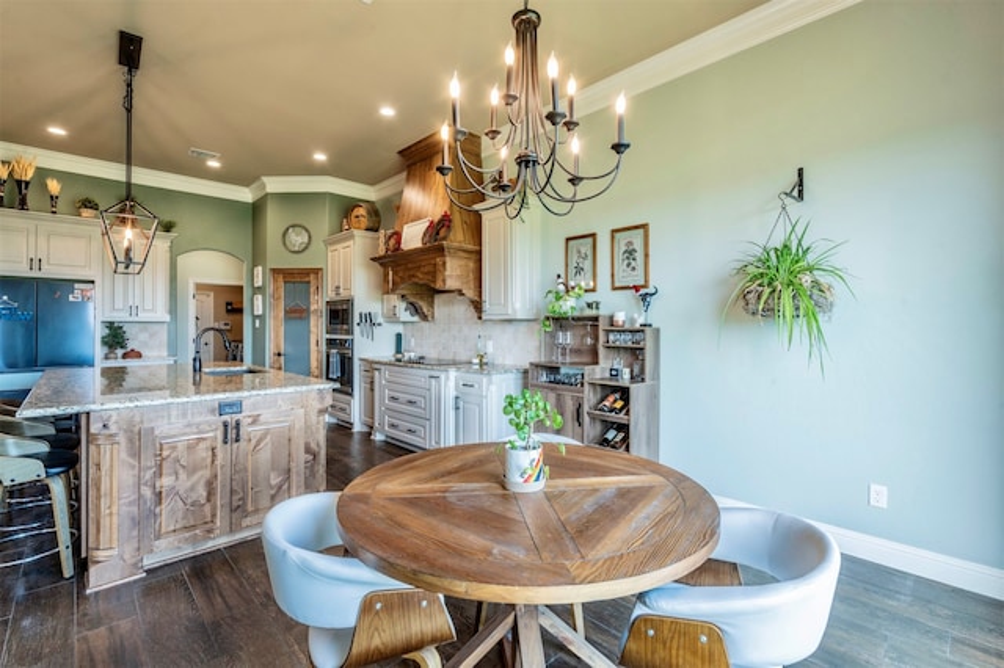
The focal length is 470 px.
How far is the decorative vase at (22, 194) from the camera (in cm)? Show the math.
Edges: (22, 180), (20, 210)
True size ≈ 30.9 cm
Size in the image = √((22 - 20)² + (210 - 180)²) = 30 px
Depth = focal length × true size / size in the image = 470 × 30.9 / 30 = 484.1 cm
